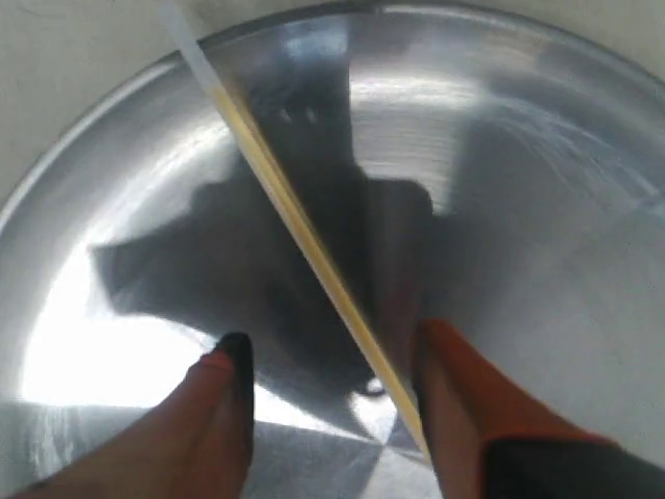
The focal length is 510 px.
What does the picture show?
A thin yellowish stick with a pale end lies across a round, shiny metal dish, with dark-tipped reddish gripper fingers at the bottom.
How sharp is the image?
Somewhat blurry and soft.
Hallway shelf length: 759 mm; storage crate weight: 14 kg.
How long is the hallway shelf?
The hallway shelf is 759 mm long.
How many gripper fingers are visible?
There are two gripper fingers visible.
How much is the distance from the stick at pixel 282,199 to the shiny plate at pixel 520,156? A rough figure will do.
7 cm
